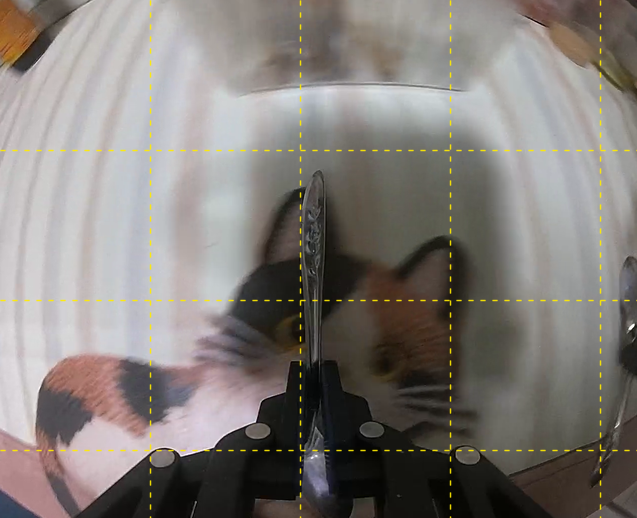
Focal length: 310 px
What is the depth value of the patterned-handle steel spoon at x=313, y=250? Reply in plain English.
Estimated at 13.1 centimeters.
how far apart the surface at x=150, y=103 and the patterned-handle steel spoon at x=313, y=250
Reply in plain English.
Roughly 13.8 centimeters.
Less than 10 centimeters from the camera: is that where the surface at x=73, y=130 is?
no
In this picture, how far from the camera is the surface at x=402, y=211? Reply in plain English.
Its depth is about 13.5 centimeters.
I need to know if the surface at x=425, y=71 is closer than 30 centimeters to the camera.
yes
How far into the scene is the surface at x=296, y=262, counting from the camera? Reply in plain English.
It's roughly 13.2 centimeters from the lens.
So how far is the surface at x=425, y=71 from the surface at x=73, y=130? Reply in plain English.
About 23.0 centimeters, straight-line.
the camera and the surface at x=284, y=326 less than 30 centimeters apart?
yes
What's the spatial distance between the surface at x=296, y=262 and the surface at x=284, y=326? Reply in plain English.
They're about 2.8 centimeters apart.
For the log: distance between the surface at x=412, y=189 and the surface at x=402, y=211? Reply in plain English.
Around 1.2 centimeters.
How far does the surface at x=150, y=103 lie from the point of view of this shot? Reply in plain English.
Roughly 15.2 centimeters.
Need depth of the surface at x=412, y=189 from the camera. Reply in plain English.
Looks like 13.7 centimeters.
